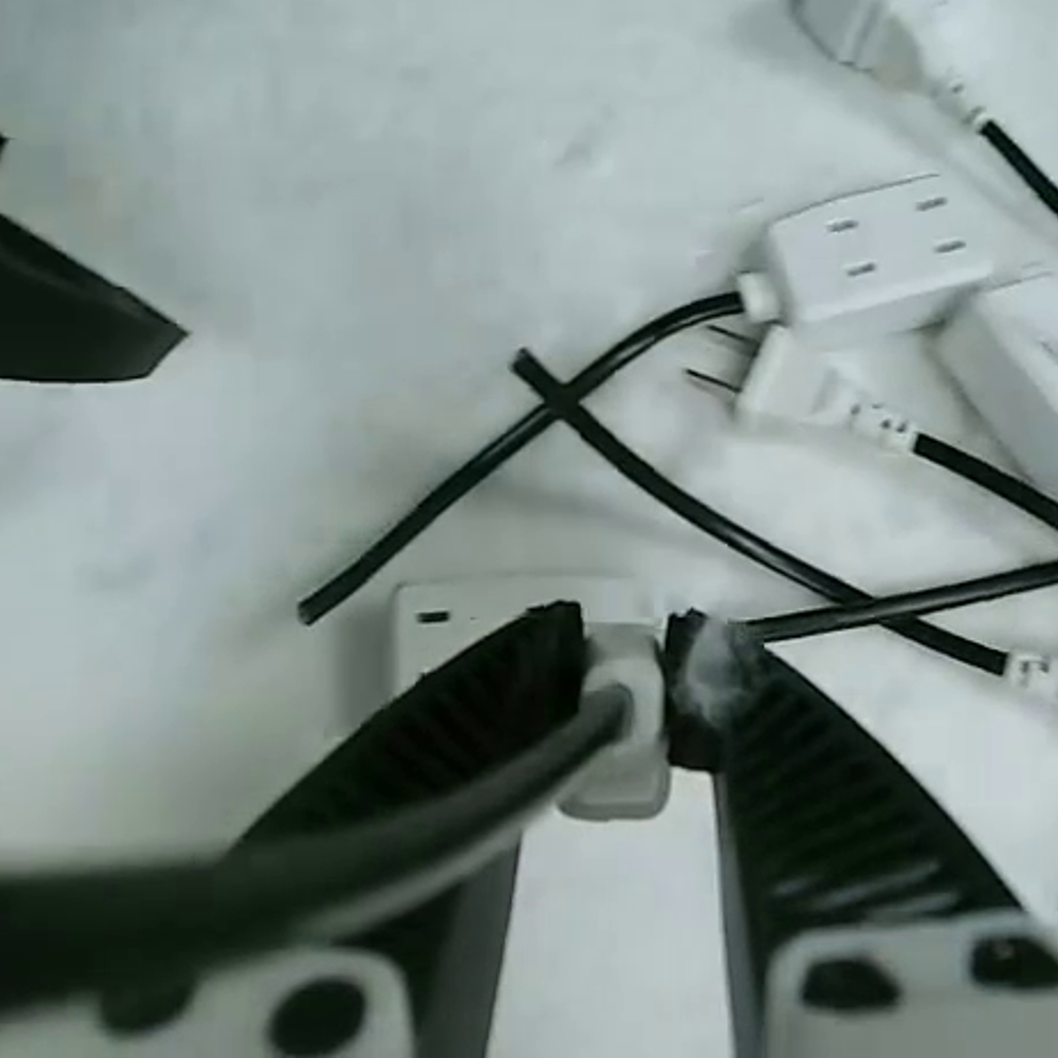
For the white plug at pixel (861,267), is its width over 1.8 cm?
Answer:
Yes
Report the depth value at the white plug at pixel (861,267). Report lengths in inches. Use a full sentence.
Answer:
The distance from the camera to the white plug at pixel (861,267) is 9 in.
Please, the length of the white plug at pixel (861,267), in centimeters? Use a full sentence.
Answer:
End to end, the white plug at pixel (861,267) spans about 6 cm.
